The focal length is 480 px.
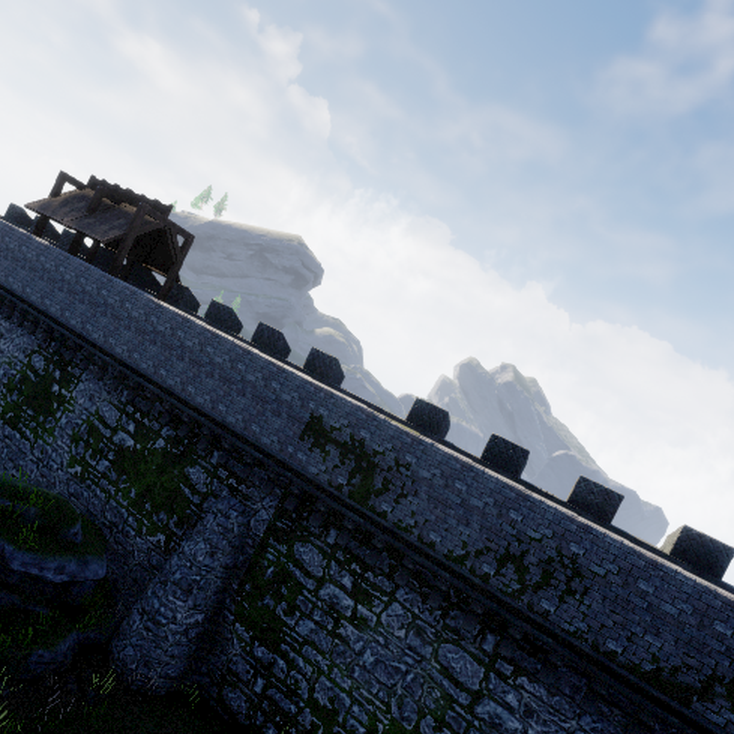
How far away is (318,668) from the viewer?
1310 centimetres

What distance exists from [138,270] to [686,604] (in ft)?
83.4

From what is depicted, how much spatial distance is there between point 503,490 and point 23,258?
2226 cm

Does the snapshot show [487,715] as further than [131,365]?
No

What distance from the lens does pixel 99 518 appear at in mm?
17249

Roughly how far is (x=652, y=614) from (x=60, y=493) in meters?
19.9

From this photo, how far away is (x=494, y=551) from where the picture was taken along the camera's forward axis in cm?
1165

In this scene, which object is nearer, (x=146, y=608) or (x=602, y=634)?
(x=602, y=634)

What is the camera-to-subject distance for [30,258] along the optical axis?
21029 mm

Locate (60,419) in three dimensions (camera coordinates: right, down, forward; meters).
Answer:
(-12.43, 2.16, 19.06)

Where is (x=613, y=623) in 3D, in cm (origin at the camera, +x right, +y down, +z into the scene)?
(545, 571, 1044)

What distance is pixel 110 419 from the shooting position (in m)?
18.0

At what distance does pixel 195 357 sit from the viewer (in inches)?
647

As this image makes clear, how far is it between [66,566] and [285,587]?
20.7 ft

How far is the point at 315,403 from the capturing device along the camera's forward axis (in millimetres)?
14345

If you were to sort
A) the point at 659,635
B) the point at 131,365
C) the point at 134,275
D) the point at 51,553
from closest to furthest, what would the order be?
the point at 659,635 < the point at 51,553 < the point at 131,365 < the point at 134,275

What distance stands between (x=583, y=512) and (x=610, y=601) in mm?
4334

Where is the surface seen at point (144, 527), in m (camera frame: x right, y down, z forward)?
(-7.84, 5.68, 16.39)

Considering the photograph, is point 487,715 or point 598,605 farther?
point 487,715

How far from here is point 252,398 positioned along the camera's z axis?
1521 cm

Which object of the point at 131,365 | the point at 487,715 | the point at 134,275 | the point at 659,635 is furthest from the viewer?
the point at 134,275

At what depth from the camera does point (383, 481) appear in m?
13.1

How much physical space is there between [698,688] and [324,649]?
350 inches
